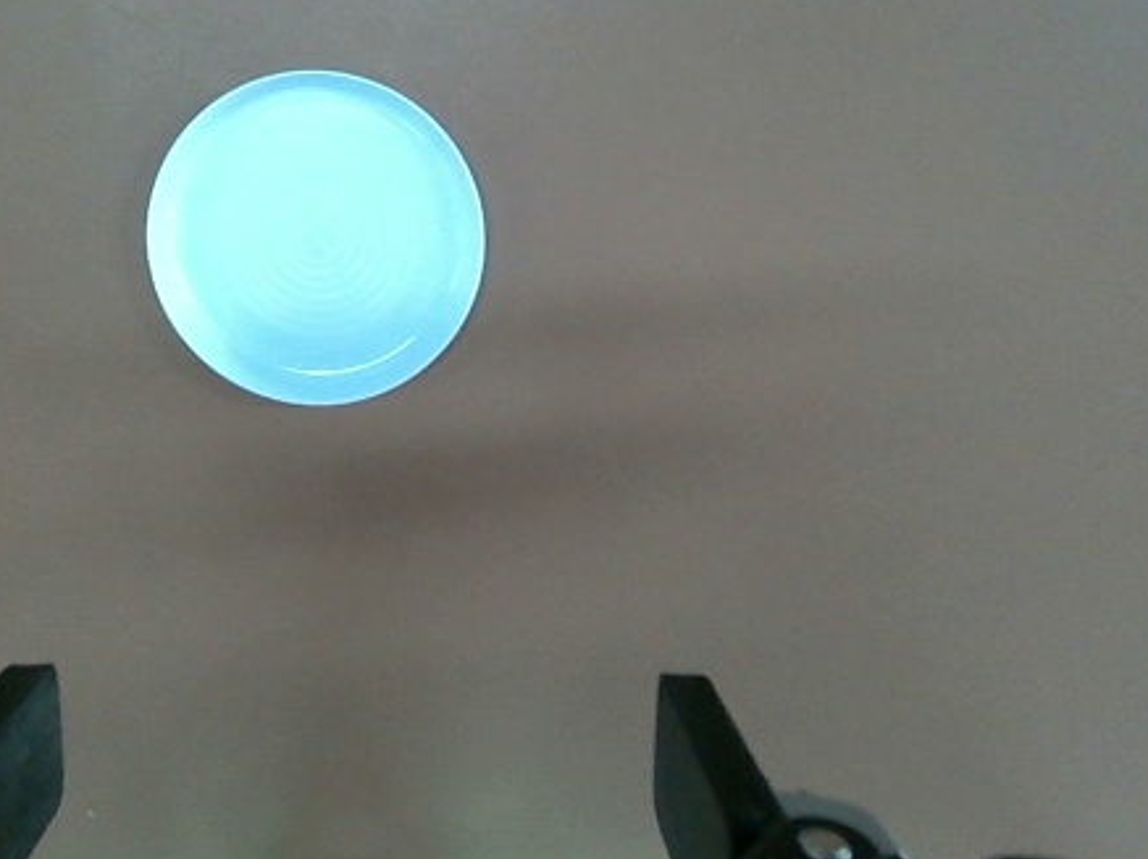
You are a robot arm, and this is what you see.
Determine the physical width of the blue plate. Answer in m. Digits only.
0.185

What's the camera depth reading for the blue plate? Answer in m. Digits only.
0.567

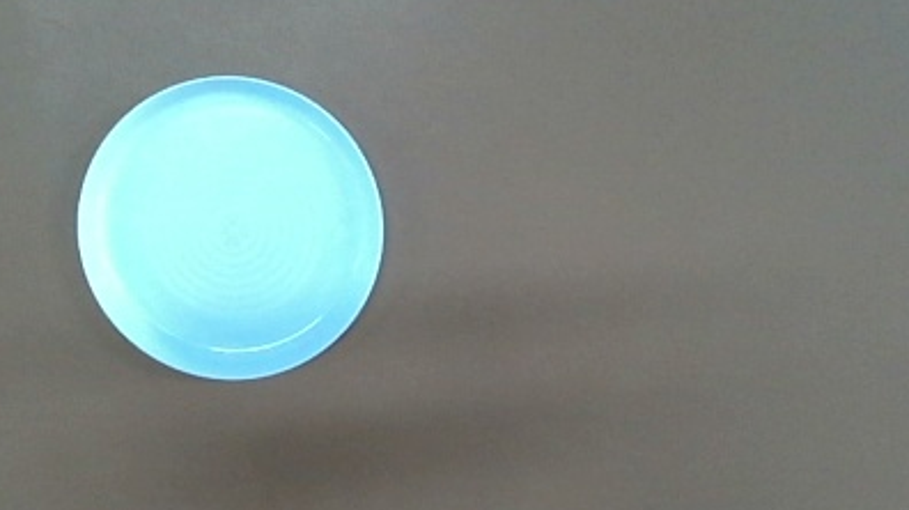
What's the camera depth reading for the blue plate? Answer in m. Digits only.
0.548

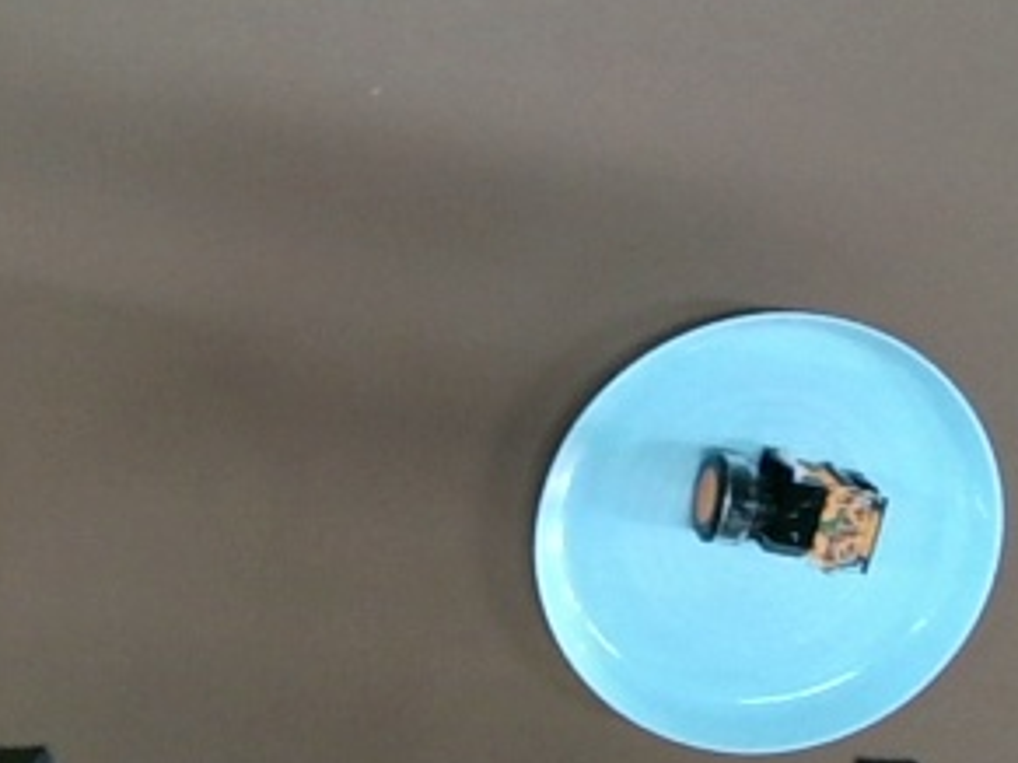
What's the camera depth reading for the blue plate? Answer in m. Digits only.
0.553

